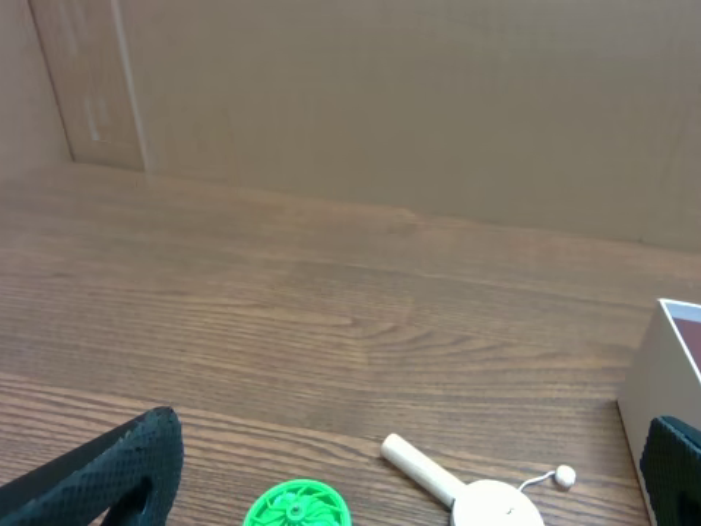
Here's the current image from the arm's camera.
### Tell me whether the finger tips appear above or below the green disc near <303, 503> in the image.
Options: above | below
above

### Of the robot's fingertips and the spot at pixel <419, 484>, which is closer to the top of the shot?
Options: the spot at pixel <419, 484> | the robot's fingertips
the robot's fingertips

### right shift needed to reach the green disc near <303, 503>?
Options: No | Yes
No

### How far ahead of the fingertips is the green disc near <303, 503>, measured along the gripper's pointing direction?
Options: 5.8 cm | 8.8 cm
8.8 cm

